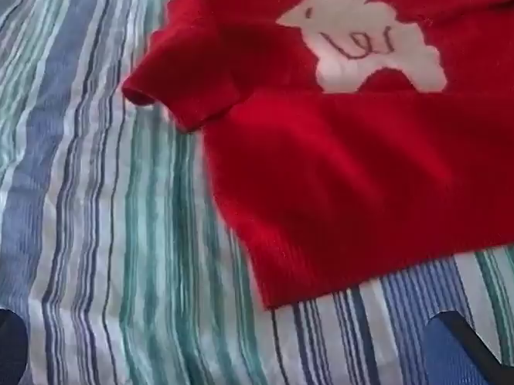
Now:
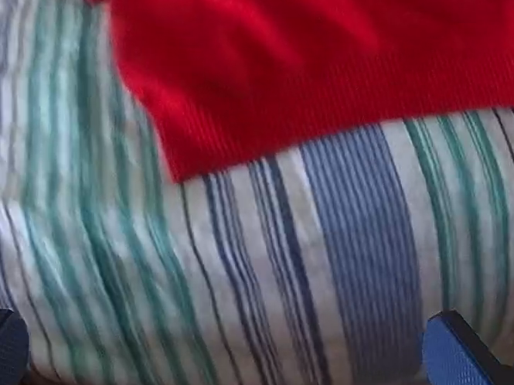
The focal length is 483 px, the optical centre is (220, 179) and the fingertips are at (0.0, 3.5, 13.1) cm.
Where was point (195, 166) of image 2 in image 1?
[285, 296]
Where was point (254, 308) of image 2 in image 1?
out of view
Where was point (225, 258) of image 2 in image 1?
[309, 378]
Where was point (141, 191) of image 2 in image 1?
[235, 315]
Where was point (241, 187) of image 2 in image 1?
[327, 315]
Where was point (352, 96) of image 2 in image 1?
[428, 229]
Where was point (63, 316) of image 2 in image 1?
out of view
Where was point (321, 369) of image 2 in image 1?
out of view
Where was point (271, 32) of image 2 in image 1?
[355, 168]
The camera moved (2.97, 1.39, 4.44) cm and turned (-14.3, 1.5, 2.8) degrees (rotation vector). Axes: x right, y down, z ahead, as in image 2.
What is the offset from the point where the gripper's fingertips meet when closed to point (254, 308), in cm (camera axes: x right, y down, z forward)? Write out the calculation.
In image 1: out of view, so can't triangulate
Depth by eye ≈ 26.7 cm
Right of the camera ≈ 1.9 cm
Down from the camera ≈ 7.4 cm
From the fingertips = (right, down, depth) − fingertips = (1.9, 7.4, 26.7) − (0.0, 3.5, 13.1) = (1.9, 3.9, 13.6) cm
Would the fingertips close on that exact spot? no
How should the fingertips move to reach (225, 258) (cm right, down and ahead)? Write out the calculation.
In image 1: (309, 378)
Lens distortion: too large to triangulate
Depth by eye ≈ 27.0 cm
Right of the camera = (x − centre x) × depth ÷ focal length = (225 − 220) × 27.0 ÷ 483 = 0.3 cm
Down from the camera = (y − centre y) × depth ÷ focal length = (258 − 179) × 27.0 ÷ 483 = 4.4 cm
From the fingertips = (right, down, depth) − fingertips = (0.3, 4.4, 27.0) − (0.0, 3.5, 13.1) = (0.3, 0.9, 13.9) cm
Would the fingertips close on that exact spot? no
